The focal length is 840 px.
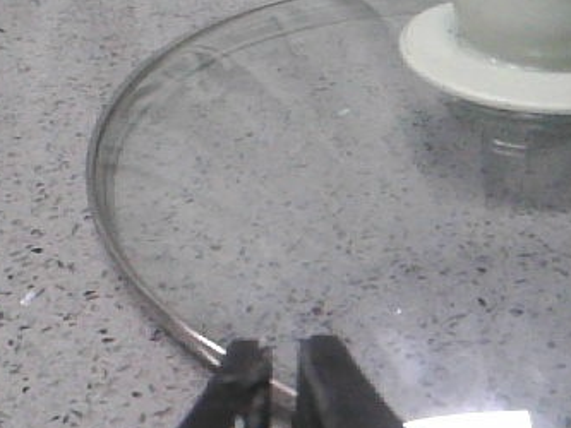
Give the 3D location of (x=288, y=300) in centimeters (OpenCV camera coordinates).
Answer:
(0.1, 2.0, 19.9)

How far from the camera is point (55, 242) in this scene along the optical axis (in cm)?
21.8

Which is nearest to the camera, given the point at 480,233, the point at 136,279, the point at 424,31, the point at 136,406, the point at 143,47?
the point at 136,406

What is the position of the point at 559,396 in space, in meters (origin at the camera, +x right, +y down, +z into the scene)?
(0.056, 0.037, 0.175)

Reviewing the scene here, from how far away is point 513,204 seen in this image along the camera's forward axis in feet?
0.757

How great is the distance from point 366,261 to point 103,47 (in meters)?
0.158

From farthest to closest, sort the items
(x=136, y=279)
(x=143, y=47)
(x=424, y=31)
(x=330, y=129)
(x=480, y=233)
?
(x=143, y=47) → (x=330, y=129) → (x=424, y=31) → (x=480, y=233) → (x=136, y=279)

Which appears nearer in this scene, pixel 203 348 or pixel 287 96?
pixel 203 348

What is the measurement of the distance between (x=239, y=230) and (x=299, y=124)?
0.060m

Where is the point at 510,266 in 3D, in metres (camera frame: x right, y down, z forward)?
(0.055, 0.013, 0.209)

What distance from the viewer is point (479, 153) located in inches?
9.97

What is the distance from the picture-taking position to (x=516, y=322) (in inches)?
7.59

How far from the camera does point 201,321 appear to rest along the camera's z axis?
0.633ft

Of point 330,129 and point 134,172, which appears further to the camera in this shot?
point 330,129

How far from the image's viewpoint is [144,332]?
19.0 cm

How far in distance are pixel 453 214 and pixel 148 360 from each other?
92mm

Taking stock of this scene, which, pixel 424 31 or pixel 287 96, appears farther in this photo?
pixel 287 96

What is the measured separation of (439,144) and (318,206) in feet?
0.163

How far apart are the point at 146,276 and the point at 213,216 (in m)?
0.029

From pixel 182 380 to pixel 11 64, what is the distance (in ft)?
0.569

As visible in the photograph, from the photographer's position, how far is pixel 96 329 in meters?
0.191

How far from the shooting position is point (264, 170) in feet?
0.806

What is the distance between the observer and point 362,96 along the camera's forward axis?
28.3 centimetres
